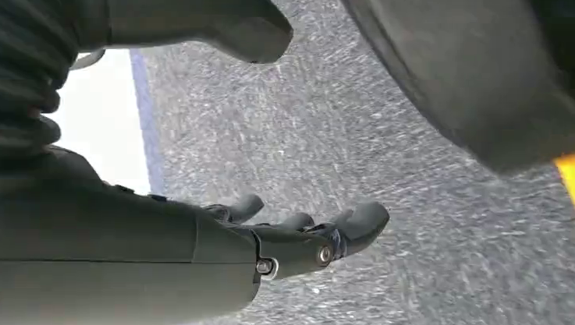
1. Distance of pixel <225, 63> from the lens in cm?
100.7
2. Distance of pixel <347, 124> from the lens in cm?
72.6
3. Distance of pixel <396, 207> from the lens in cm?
65.5
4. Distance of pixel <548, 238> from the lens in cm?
49.4
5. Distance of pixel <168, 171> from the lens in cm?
123.5
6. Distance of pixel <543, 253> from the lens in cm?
49.9
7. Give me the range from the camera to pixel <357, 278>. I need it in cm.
71.7
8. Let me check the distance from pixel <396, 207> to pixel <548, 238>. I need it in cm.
24.2
